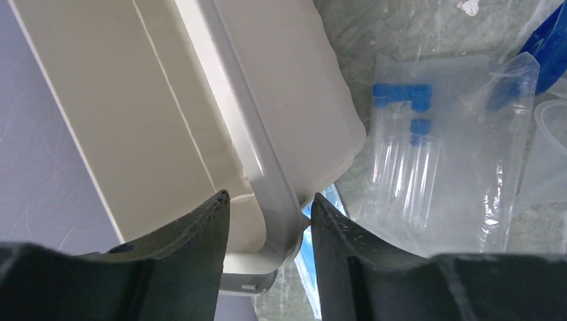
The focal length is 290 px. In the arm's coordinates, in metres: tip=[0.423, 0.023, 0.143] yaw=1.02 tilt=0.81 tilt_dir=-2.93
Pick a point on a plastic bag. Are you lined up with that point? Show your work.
Plastic bag: pixel (453, 103)
Where the gripper would land, going straight down: (364, 143)
Offset right in the image: about 0.062 m
Offset up in the image: about 0.040 m
Image right, in the arm's axes = (cos(yaw), sin(yaw)) = (cos(1.02), sin(1.02)) = (0.523, 0.852)
Image up, in the arm's axes = (-sin(yaw), cos(yaw)) = (-0.852, 0.523)
Move = offset right * image right + offset up * image up = 0.062 * (0.523, 0.852) + 0.040 * (-0.852, 0.523) = (-0.002, 0.074) m
New position = tip + move = (0.423, 0.023) + (-0.002, 0.074) = (0.421, 0.097) m
Length of the move = sqrt((-0.002)^2 + 0.074^2) = 0.074 m
Lined up (within 0.02 m)? 0.074 >= 0.02, so no
